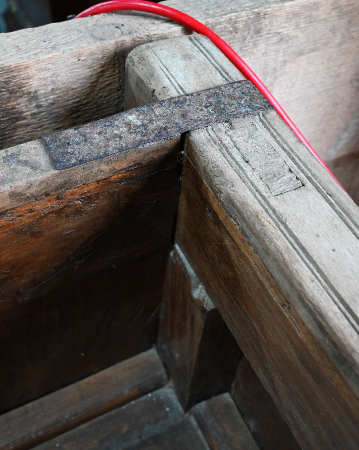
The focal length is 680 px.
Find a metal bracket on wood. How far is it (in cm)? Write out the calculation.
Position in the image: (153, 123)
Endpoints: (49, 152), (260, 93)
Size in the image = √((260 - 49)² + (152 - 93)²) = 219 px
Physical size ≈ 23.0 cm
Distance from the camera = focal length × physical size / size in the image = 680 × 23.0 / 219 = 71.4 cm
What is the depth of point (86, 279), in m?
0.831
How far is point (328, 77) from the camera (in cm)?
104.3
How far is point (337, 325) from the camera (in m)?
0.597
